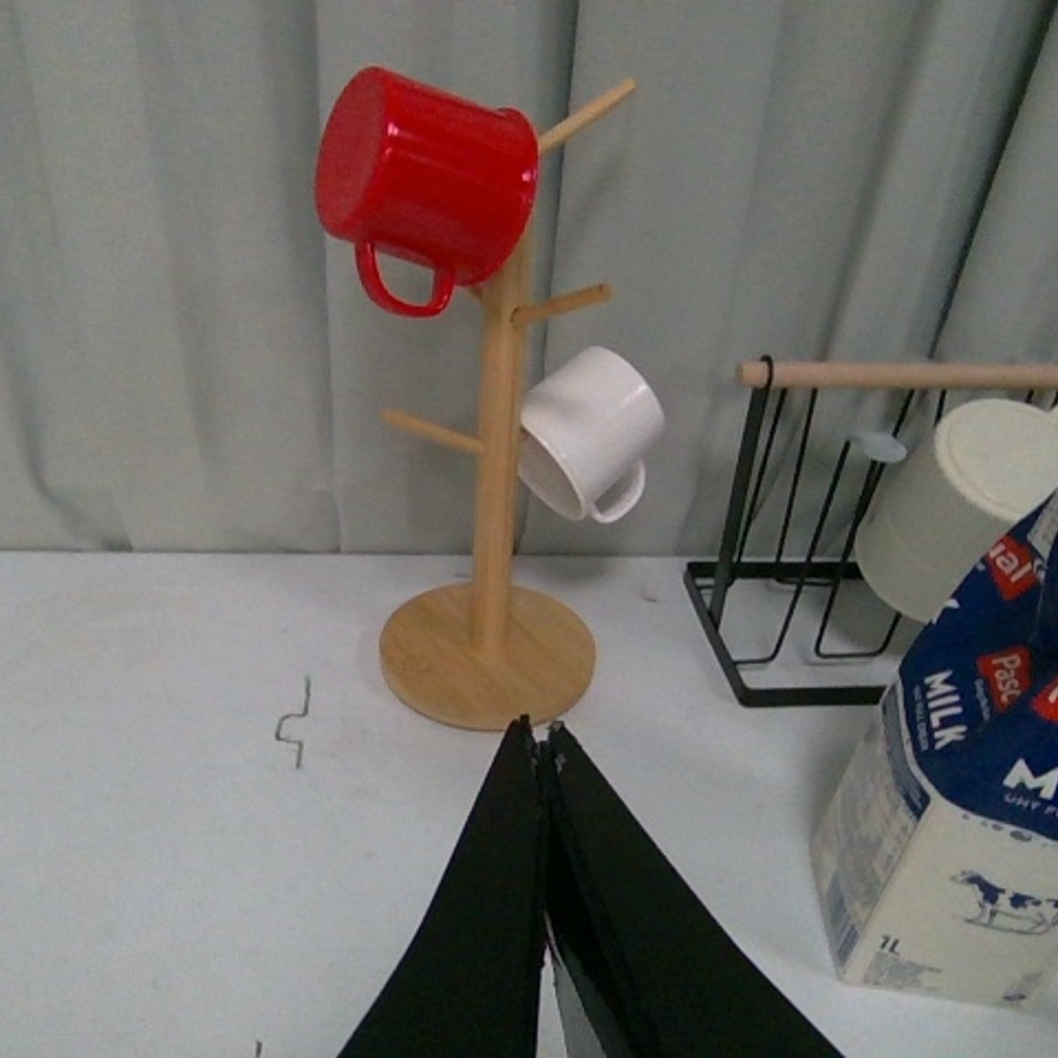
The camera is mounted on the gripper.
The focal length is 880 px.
The straight-line distance between the cup at (589, 419) and the wooden mug tree at (481, 651) is 14.9 centimetres.
Of the red mug and the wooden mug tree, the one in front from the camera's view is the red mug.
The real width of the cup at (589, 419) is roughly 8.5 centimetres.
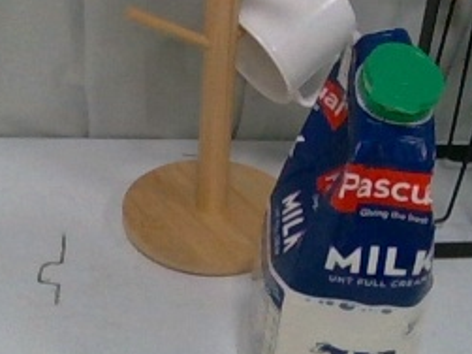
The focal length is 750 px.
The straight-line distance between the green cap at (399, 81) and the cup at (299, 19) is 19.6 centimetres.
Of the wooden mug tree and the green cap, the one in front from the camera's view is the green cap.
The real width of the green cap is roughly 3.0 centimetres.
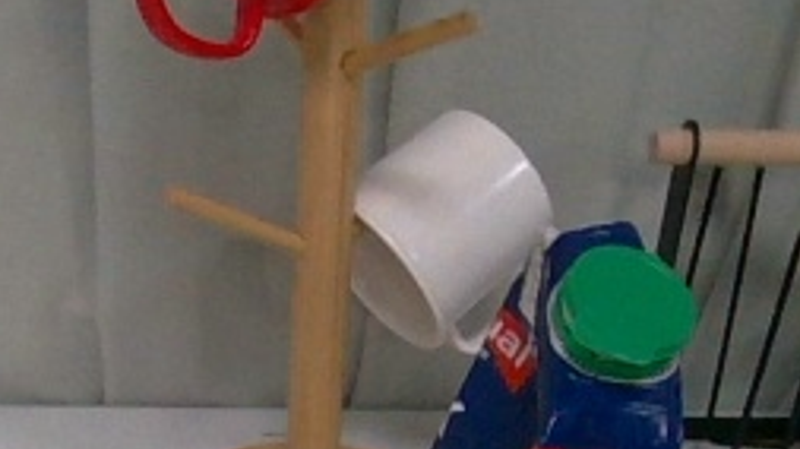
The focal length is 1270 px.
The straight-line distance between the green cap at (627, 317) and the cup at (450, 210) is 19.4 centimetres.
Of the cup at (450, 210) and the green cap, the one in front from the camera's view is the green cap.
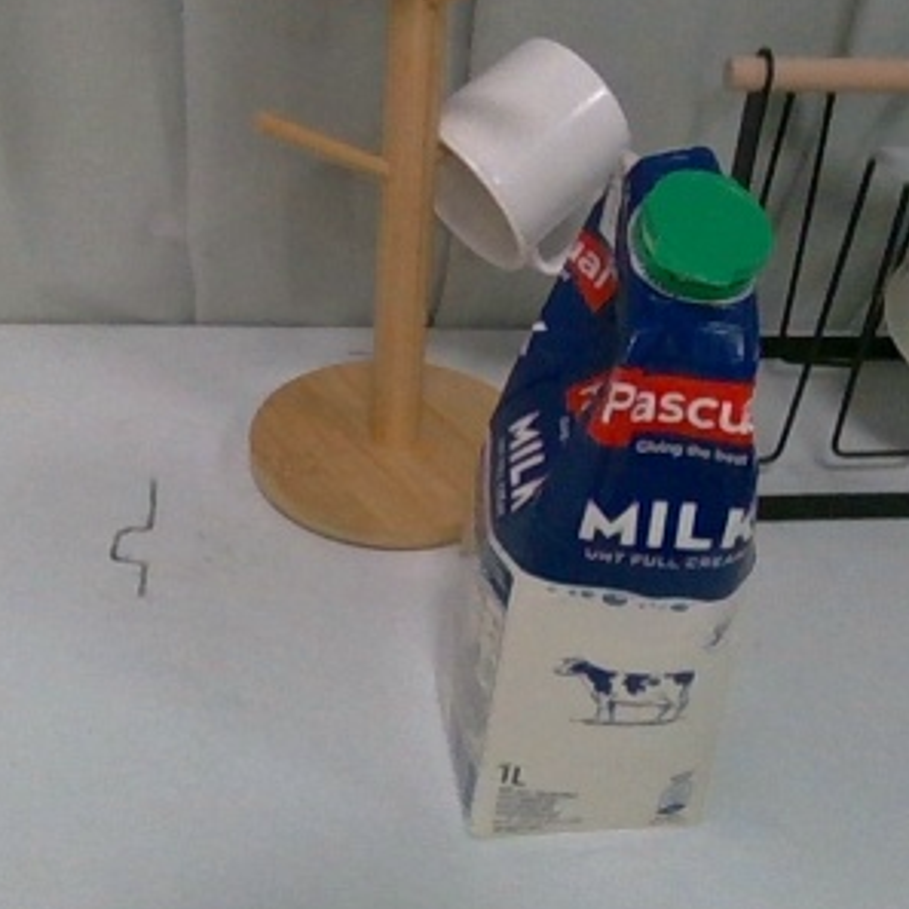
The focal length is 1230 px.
The straight-line distance between the cup at (531, 133) and the green cap at (702, 234) is 19.5 centimetres.
Of the cup at (531, 133) and the green cap, the one in front from the camera's view is the green cap.
